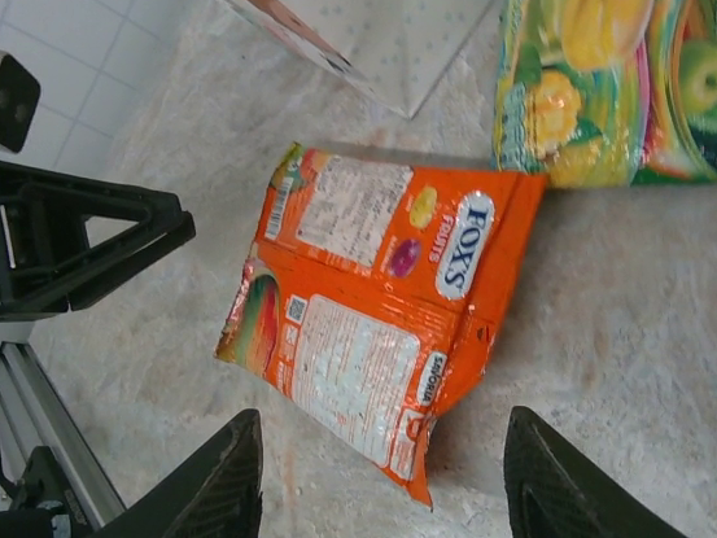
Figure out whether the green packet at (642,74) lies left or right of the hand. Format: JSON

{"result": "right"}

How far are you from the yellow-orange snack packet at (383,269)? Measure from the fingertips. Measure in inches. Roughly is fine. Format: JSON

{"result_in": 5}

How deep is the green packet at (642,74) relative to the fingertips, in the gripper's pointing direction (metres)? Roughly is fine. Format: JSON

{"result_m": 0.11}

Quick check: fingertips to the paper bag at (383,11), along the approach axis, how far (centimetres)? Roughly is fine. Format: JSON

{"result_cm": 19}

